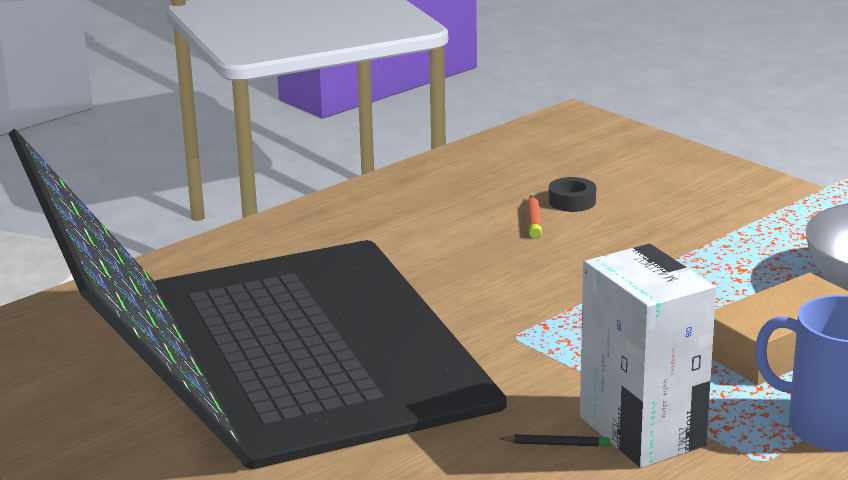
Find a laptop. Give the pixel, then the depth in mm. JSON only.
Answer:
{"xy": [276, 338], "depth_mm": 1551}

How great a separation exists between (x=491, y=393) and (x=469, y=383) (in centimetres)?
2.6

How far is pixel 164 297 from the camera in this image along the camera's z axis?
1634 mm

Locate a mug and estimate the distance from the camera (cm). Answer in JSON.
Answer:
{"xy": [814, 371], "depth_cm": 136.3}

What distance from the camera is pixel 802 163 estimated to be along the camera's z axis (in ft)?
11.724

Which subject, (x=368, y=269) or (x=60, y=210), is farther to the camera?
(x=368, y=269)

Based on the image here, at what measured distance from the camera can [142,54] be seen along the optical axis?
4316 millimetres

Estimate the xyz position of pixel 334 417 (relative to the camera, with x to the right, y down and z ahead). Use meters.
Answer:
(-0.078, 0.154, 1.425)

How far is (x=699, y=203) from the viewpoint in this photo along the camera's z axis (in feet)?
6.021

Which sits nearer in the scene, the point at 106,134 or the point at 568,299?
the point at 568,299

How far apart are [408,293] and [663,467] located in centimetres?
36.7

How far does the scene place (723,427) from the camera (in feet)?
4.652

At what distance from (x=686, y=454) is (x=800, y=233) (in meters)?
0.460

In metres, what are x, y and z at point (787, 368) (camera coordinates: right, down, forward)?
(0.332, 0.117, 1.495)

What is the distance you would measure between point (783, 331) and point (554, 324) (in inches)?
8.92

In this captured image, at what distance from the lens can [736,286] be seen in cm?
165.3

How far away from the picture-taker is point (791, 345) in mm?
1486

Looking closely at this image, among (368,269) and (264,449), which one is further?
(368,269)

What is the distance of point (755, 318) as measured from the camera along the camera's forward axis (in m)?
1.503
